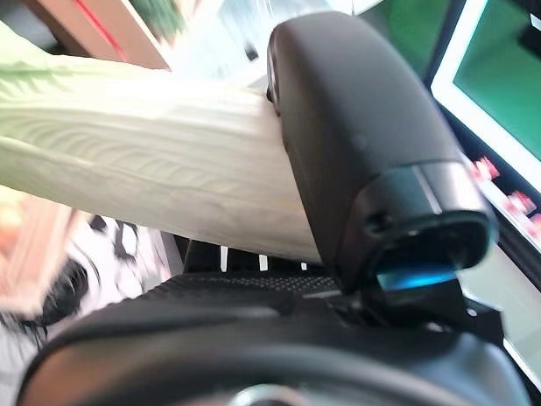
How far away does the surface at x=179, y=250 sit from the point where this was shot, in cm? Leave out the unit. 172.2
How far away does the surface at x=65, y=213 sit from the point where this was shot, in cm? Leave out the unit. 44.5
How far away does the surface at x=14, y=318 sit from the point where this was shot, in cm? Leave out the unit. 72.1
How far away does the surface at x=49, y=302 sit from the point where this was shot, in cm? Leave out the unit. 81.6
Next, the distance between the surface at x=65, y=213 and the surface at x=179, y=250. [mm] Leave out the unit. 1332
